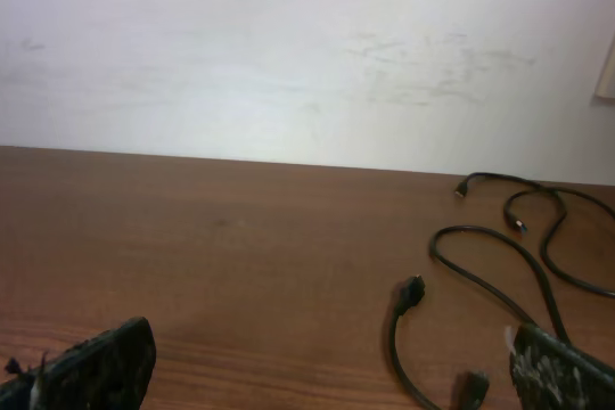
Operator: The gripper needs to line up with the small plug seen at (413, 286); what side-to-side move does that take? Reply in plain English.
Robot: To be in line with the small plug seen at (413, 286), the fingertips should slide 3.0 inches to the right.
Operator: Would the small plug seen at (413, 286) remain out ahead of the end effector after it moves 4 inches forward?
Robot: yes
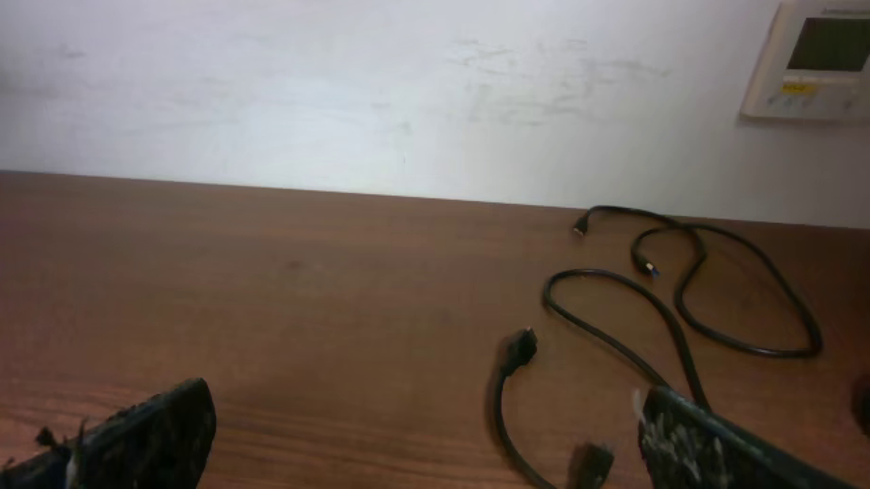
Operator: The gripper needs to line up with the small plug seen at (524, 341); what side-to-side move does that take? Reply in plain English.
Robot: To be in line with the small plug seen at (524, 341), the fingertips should slide 2.9 inches to the right.
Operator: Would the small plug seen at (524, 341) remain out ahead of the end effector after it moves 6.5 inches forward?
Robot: yes
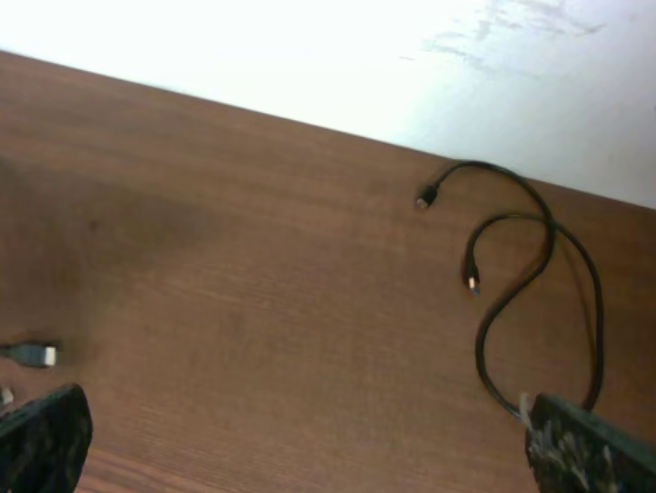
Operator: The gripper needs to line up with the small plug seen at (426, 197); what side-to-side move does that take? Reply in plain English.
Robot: To be in line with the small plug seen at (426, 197), the fingertips should slide 4.8 inches to the right.
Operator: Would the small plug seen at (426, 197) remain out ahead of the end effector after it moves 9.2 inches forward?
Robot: yes
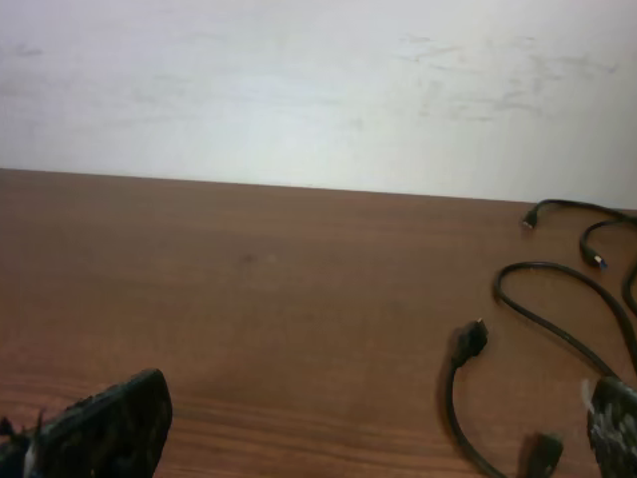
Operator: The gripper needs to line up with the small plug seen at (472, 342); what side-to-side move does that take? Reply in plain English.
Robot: To be in line with the small plug seen at (472, 342), the fingertips should slide 2.8 inches to the right.
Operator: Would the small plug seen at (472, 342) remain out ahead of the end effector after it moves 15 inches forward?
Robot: no
